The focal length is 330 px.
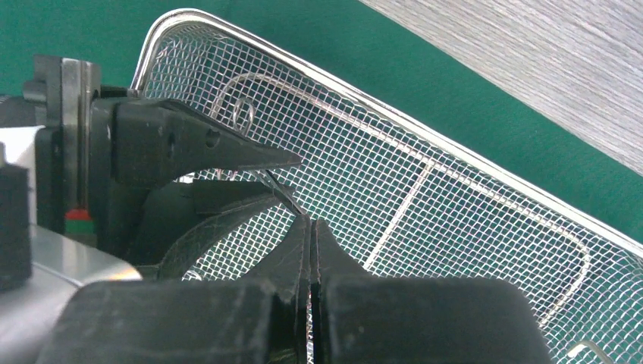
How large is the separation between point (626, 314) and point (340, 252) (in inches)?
9.93

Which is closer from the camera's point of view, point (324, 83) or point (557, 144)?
point (324, 83)

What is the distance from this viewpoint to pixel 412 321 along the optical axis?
0.105 ft

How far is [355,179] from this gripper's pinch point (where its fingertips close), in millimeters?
101

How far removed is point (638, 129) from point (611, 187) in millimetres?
42

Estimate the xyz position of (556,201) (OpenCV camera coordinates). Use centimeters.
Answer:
(12.7, 0.8, 17.3)

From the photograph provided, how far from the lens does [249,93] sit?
23.2 centimetres

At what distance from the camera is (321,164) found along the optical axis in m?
0.242

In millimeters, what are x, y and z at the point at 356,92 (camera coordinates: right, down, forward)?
(19, -47, 163)

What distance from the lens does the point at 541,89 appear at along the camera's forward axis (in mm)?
220

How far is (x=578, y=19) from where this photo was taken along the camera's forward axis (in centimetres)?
20.7

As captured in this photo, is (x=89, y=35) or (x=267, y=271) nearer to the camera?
(x=267, y=271)

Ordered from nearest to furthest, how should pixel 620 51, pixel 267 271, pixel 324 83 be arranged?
1. pixel 267 271
2. pixel 324 83
3. pixel 620 51

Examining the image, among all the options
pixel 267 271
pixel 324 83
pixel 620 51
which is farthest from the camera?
pixel 620 51

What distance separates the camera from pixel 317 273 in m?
0.083

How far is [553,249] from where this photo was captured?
249mm

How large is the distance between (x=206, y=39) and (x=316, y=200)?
0.431ft

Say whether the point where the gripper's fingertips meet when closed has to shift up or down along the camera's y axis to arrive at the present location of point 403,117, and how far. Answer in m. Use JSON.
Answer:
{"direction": "up", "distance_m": 0.053}

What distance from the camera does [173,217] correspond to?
0.139m

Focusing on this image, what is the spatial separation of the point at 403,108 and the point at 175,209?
0.163 metres

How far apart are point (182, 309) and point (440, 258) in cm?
25.3

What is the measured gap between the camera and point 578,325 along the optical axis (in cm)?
25.4

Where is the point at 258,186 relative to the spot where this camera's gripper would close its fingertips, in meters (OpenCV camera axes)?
(-0.029, -0.018, 0.033)

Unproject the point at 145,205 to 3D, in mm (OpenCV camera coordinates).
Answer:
(-74, 8, 139)

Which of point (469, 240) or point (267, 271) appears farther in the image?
point (469, 240)

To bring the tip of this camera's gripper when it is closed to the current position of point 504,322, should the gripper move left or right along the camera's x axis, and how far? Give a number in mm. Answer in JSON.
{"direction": "right", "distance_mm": 21}
